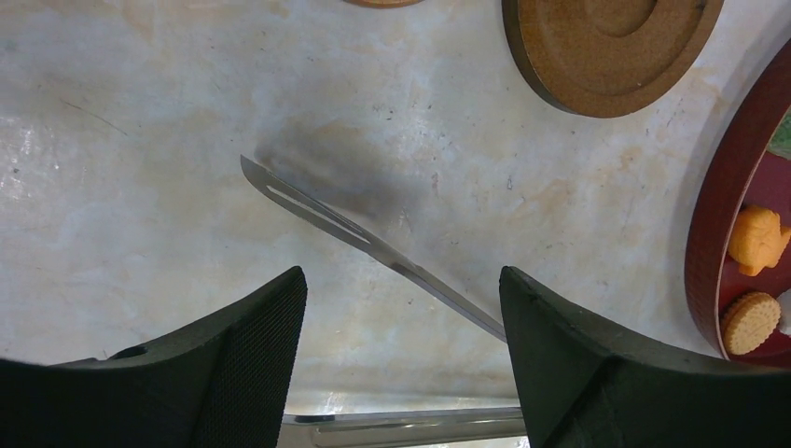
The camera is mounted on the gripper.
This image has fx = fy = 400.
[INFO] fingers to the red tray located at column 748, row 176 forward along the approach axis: 71 millimeters.
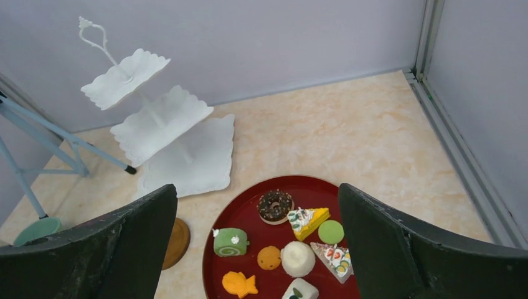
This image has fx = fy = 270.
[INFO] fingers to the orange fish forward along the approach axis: 35 millimeters.
